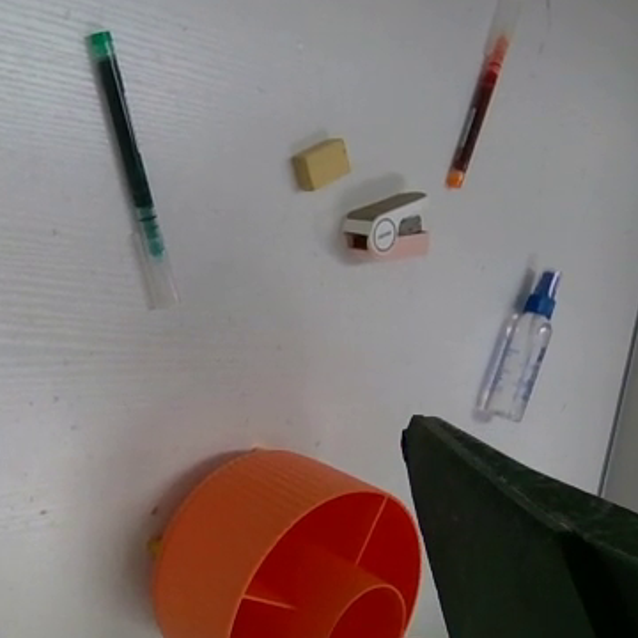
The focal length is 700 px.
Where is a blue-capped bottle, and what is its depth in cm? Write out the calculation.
Location: (525, 339)
Opposite edges: (498, 416), (549, 270)
Apparent span = √((549 - 498)² + (416 - 270)²) = 155 px
True span ≈ 13.2 cm
Distance from the camera = focal length × true span / apparent span = 700 × 13.2 / 155 = 59.6 cm
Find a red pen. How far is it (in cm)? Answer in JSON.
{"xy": [500, 34], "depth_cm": 50.5}
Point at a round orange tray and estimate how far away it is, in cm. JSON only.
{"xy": [287, 560], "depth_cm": 38.5}
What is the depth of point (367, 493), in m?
0.387
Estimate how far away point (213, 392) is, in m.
0.421
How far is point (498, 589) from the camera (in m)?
0.102
